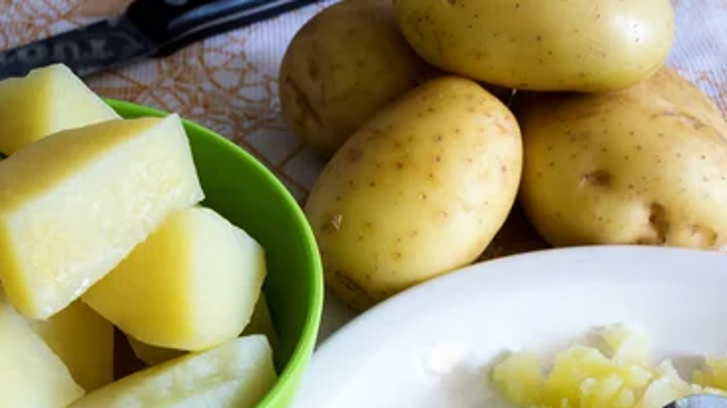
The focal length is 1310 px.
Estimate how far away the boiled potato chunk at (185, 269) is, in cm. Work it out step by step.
Opposite edges: (132, 339), (247, 233)
Actual size ≈ 3.3 cm
Size in the image = √((247 - 132)² + (339 - 233)²) = 156 px
Distance = focal length × actual size / size in the image = 1310 × 3.3 / 156 = 27.7 cm
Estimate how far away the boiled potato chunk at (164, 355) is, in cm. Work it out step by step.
Opposite edges: (138, 361), (272, 319)
Actual size ≈ 3.2 cm
Size in the image = √((272 - 138)² + (361 - 319)²) = 140 px
Distance = focal length × actual size / size in the image = 1310 × 3.2 / 140 = 29.9 cm
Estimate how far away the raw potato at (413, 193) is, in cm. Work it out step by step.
Opposite edges: (320, 255), (518, 124)
Actual size ≈ 6.5 cm
Size in the image = √((518 - 320)² + (255 - 124)²) = 237 px
Distance = focal length × actual size / size in the image = 1310 × 6.5 / 237 = 35.9 cm
